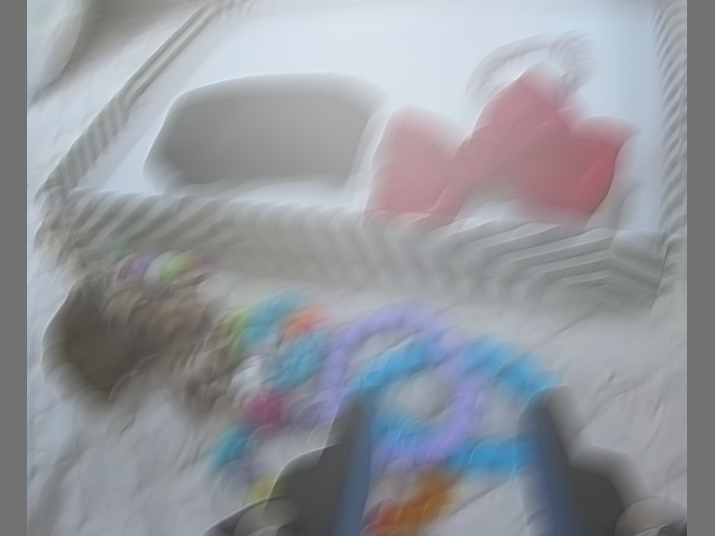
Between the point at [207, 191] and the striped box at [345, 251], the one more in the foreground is the striped box at [345, 251].
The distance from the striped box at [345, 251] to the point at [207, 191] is eleven centimetres.
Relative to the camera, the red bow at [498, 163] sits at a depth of twenty-three centimetres.
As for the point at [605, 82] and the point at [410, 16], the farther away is the point at [410, 16].
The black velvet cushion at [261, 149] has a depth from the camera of twenty-seven centimetres.
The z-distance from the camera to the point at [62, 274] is thirty-two centimetres.
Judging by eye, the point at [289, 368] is twenty-two centimetres from the camera.
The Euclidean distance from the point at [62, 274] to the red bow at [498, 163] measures twenty-six centimetres.
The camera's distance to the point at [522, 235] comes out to eighteen centimetres.
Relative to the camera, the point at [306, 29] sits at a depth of thirty-nine centimetres.
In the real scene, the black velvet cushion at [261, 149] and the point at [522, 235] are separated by fourteen centimetres, point to point.
